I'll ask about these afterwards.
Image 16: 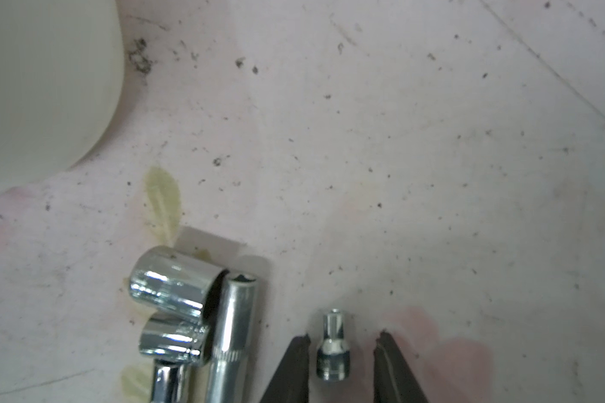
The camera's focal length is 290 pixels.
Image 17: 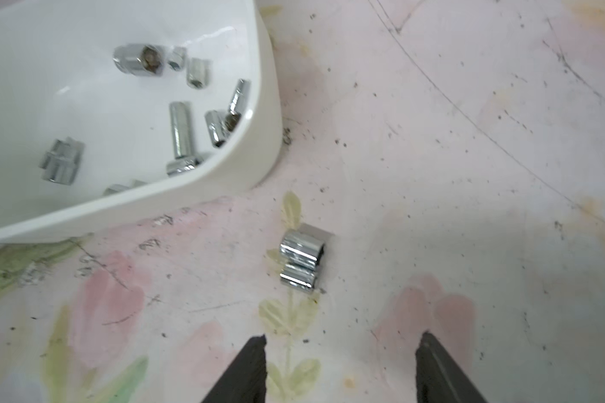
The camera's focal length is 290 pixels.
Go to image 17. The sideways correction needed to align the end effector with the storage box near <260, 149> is 4.7 centimetres left.
